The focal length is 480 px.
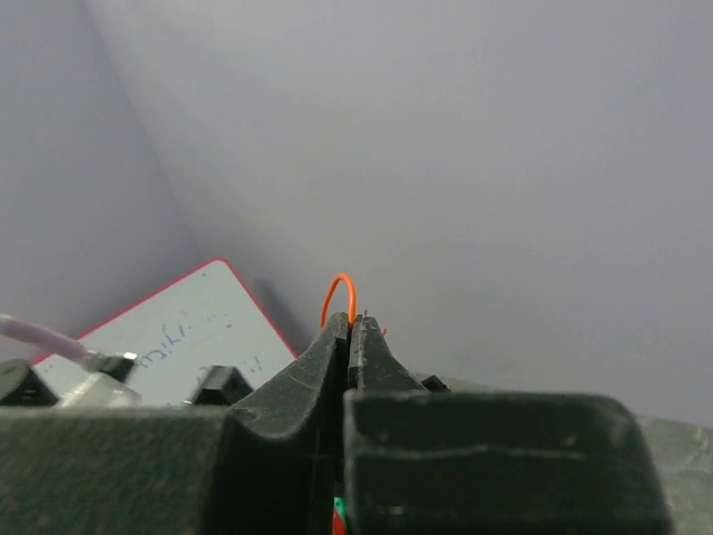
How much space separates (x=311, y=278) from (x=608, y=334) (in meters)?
0.543

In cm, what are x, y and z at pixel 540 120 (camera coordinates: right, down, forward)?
(22.9, -18.2, 58.9)

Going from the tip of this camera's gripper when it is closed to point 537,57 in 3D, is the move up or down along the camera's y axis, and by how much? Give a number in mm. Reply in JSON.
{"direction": "up", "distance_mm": 262}

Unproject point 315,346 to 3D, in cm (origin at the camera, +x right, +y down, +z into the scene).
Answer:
(-0.9, 1.8, 11.1)

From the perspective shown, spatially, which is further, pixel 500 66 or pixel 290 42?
pixel 290 42

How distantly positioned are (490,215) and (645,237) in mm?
203

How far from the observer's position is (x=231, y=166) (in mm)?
913

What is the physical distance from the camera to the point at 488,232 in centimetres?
71.6

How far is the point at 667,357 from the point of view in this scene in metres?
0.674

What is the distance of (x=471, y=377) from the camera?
890 millimetres

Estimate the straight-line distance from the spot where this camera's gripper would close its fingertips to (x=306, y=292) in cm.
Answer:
85.6

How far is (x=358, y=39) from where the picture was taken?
25.45 inches

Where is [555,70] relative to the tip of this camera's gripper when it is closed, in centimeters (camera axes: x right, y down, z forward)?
(23.1, -24.6, 40.0)

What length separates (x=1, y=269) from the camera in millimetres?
776

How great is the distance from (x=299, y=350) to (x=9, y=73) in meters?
0.729

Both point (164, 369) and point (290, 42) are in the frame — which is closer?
point (290, 42)

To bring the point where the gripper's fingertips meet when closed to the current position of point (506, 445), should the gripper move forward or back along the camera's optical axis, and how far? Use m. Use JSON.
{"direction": "back", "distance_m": 0.118}

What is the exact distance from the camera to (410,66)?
24.85 inches

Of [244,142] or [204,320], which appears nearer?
[244,142]

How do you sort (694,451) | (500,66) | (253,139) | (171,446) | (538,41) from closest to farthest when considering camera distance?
(171,446), (538,41), (500,66), (694,451), (253,139)

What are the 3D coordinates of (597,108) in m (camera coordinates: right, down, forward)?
(0.281, -0.185, 0.550)

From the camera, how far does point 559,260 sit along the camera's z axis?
681 millimetres

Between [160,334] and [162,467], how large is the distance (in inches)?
36.26

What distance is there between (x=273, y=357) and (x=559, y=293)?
0.533 m

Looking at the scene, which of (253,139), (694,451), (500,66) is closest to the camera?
(500,66)

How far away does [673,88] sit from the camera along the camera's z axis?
502 mm

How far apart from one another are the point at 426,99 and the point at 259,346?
55.1cm
